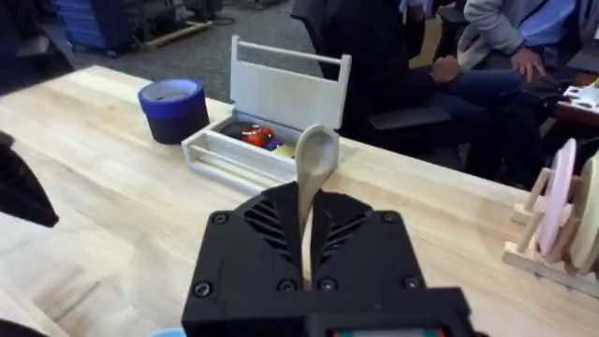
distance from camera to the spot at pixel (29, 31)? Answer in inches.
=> Approx. 52.6 inches
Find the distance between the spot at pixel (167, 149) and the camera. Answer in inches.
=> Approx. 21.0 inches
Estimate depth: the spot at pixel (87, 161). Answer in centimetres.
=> Approx. 50.8 centimetres
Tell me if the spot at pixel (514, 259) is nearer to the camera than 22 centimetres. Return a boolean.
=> False
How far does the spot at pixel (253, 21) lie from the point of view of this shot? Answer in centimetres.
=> Approx. 474.0 centimetres
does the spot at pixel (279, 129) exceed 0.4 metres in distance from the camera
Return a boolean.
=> True
